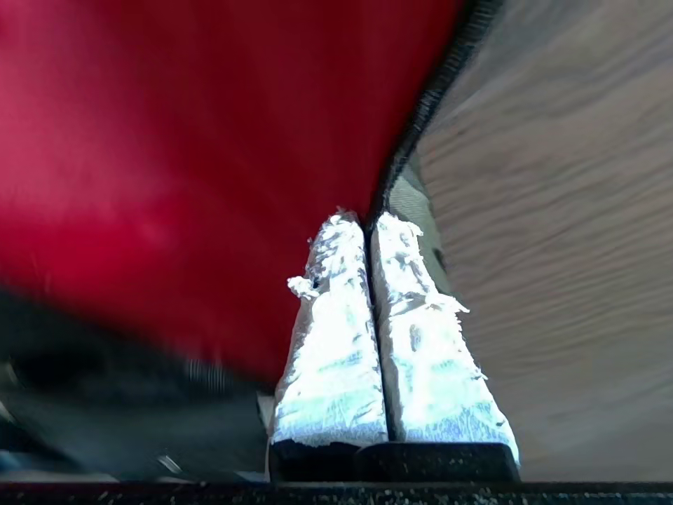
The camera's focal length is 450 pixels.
the surface at (561, 108) range from camera: 273 millimeters
the surface at (608, 401) camera distance: 440 millimeters
closest to lens, the surface at (608, 160) or the surface at (558, 455): The surface at (608, 160)
measured depth of the surface at (472, 229): 329 millimeters
the surface at (622, 407) z distance from camera: 445 millimeters
estimated 3D distance, the surface at (622, 407) to the surface at (608, 160): 282 millimeters
camera-to-surface at (625, 464) distance: 506 millimeters
3D distance between the surface at (561, 108) and the surface at (472, 229): 97 millimeters
